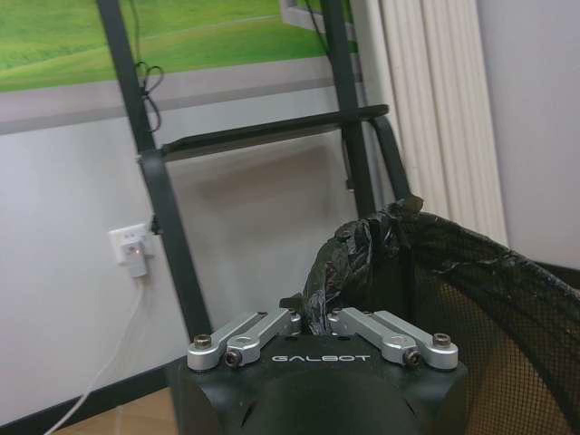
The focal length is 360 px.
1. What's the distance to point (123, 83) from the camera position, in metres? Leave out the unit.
0.708
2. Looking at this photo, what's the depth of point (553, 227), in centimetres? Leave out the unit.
102.3
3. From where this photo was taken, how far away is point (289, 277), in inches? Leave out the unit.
41.1
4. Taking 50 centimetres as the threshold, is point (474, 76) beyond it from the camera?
Yes.
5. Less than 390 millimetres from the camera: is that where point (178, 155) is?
No.
